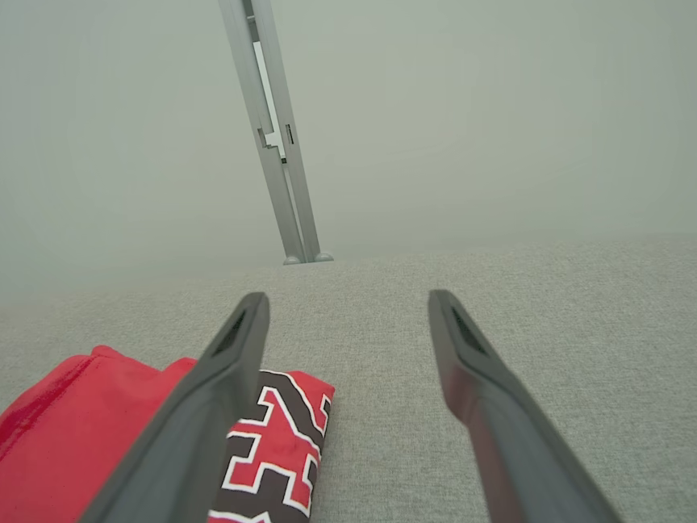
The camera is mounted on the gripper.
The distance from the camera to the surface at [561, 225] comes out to 76.5 centimeters.
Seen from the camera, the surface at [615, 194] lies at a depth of 73.1 centimeters.
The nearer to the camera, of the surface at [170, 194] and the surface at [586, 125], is the surface at [586, 125].
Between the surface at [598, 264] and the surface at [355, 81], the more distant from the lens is the surface at [355, 81].
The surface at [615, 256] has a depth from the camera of 41.2 centimeters.
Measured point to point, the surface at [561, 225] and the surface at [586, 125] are 18.1 centimeters apart.
